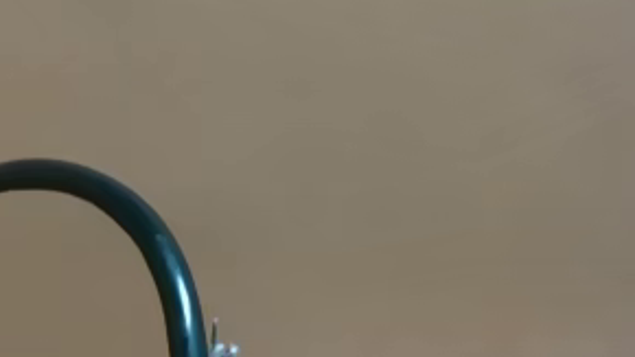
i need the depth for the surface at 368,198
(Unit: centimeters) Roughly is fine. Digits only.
50

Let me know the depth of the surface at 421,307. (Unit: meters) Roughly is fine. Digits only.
0.57

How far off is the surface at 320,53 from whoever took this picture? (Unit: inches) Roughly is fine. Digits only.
17

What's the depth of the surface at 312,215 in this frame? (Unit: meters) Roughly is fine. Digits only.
0.50

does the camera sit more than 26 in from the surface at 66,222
no

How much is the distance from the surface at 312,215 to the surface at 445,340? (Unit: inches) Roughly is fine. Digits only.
7

